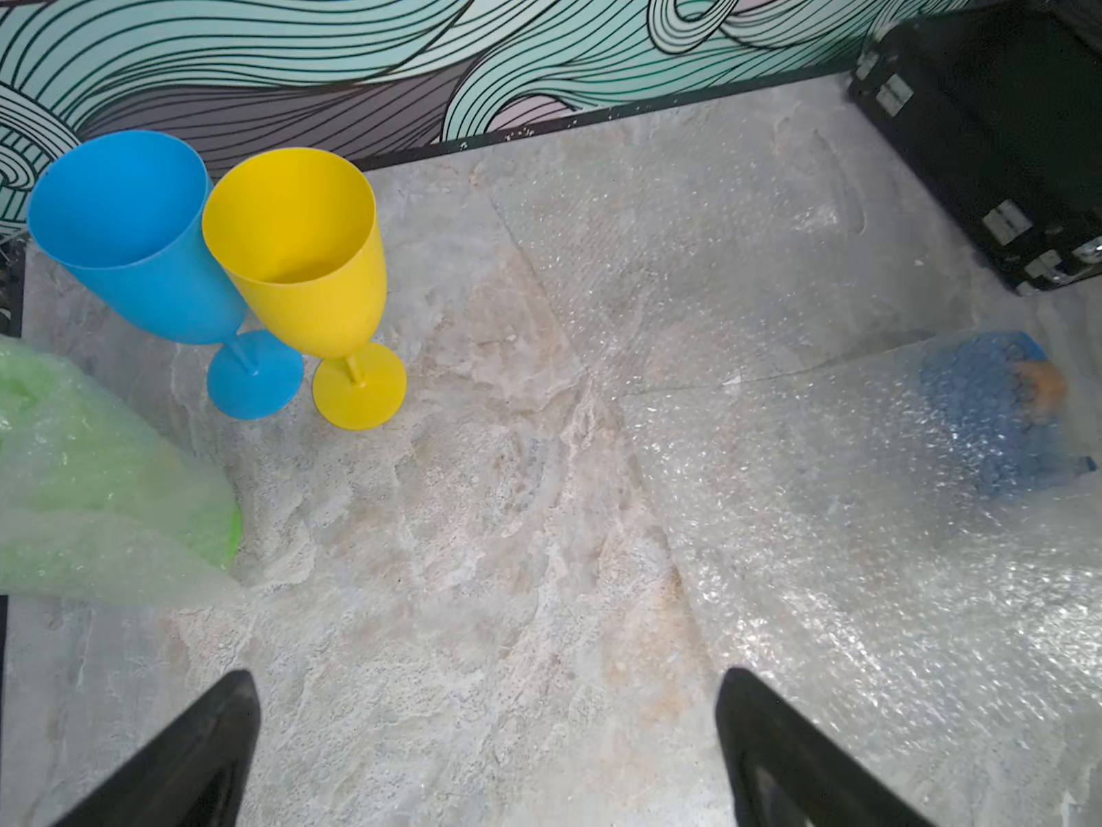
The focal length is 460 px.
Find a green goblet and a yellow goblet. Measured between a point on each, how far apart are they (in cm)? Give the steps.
Green goblet: at (12, 466), depth ~ 16.0 cm
Yellow goblet: at (299, 236), depth ~ 27.6 cm
Gap in the image plane ~ 12.9 cm
Depth gap = 27.6 - 16.0 = 11.6 cm
Distance = sqrt(gap in the image plane**2 + depth gap**2) = sqrt(12.9**2 + 11.6**2) = 17.3 cm
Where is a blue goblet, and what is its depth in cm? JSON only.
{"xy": [134, 236], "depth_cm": 26.8}
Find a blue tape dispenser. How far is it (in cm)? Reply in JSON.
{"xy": [994, 416], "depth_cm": 38.2}
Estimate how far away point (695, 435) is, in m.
0.371
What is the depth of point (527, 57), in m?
0.467
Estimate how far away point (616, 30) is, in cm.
47.4
